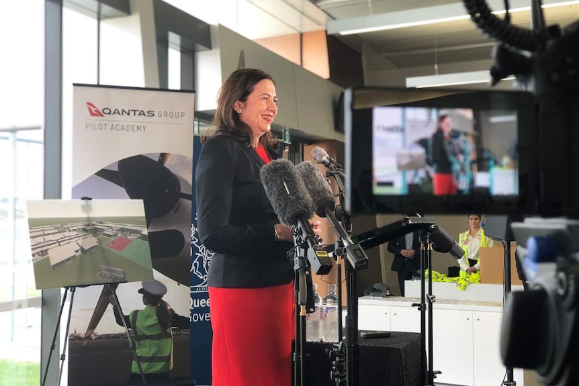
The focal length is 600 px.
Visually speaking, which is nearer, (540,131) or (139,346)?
(540,131)

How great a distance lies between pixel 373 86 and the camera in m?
0.63

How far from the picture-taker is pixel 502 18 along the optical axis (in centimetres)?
61

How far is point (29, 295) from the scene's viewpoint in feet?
12.3

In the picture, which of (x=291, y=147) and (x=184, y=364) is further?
(x=291, y=147)

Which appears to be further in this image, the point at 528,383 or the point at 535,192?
the point at 528,383

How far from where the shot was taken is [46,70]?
13.0ft

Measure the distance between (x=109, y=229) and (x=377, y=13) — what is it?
5463 millimetres

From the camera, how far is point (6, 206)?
362 cm

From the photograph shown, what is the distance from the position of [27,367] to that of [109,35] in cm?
244

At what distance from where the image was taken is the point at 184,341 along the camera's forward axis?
3668mm

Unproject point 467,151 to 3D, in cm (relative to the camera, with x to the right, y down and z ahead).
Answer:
(19, -5, 66)

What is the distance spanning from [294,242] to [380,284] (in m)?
3.86

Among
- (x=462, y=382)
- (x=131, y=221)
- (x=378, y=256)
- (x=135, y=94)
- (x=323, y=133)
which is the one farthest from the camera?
(x=378, y=256)

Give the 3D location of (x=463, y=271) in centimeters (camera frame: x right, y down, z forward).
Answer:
(160, 73, 554)

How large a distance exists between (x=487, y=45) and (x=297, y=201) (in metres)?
7.80

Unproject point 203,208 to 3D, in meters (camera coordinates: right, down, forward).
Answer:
(-0.27, 0.05, 1.88)

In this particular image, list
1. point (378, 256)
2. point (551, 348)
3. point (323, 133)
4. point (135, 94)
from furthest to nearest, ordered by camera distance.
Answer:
point (378, 256)
point (323, 133)
point (135, 94)
point (551, 348)

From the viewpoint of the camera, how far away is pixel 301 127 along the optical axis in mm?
7148

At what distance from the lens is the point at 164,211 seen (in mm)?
3609

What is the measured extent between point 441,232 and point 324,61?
519cm

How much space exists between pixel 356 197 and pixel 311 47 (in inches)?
291

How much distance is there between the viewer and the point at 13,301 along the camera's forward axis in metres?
3.61
